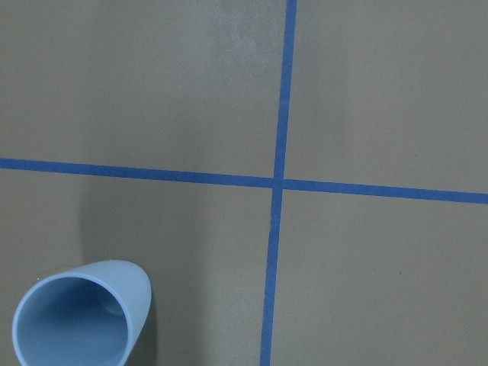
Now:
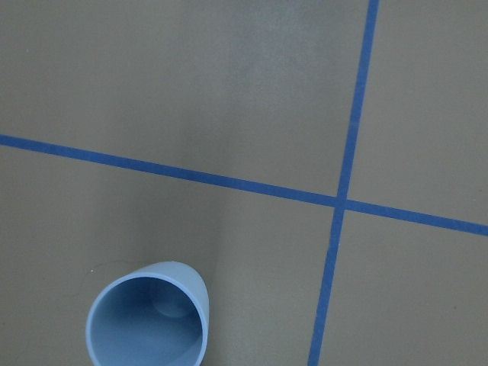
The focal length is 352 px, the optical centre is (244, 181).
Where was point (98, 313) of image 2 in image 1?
[27, 316]
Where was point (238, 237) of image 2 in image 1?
[179, 227]
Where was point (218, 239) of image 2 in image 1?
[160, 232]
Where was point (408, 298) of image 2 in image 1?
[353, 270]
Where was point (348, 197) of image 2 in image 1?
[284, 177]
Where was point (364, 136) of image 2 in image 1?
[296, 114]
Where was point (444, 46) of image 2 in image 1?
[367, 16]
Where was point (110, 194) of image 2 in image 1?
[48, 197]
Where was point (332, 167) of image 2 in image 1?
[267, 148]
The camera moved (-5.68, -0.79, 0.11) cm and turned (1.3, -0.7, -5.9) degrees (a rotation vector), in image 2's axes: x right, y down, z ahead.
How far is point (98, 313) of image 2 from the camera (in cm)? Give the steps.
In image 1: (27, 316)
Lens distortion: small
Corrected for the turn = (27, 316) rotated by (-1.3, 0.7, 5.9) degrees = (18, 301)
Shift in x = 18 − 98 = -80 px
Pixels from centre = 18 − 244 = -226 px
Depth = (focal length × move right − pixels from centre × move ahead) / shift = (352 × (-5.68) − (-226) × 0.11) / (-80) = (-1999.36 − (-24.86)) / (-80) = -1974.5 / (-80) = 24.7 cm
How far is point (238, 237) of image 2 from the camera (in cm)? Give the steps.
In image 1: (179, 227)
Lens distortion: small
Corrected for the turn = (179, 227) rotated by (-1.3, 0.7, 5.9) degrees = (178, 228)
Shift in x = 178 − 238 = -60 px
Pixels from centre = 178 − 244 = -66 px
Depth = (focal length × move right − pixels from centre × move ahead) / shift = (352 × (-5.68) − (-66) × 0.11) / (-60) = (-1999.36 − (-7.26)) / (-60) = -1992.1 / (-60) = 33.2 cm
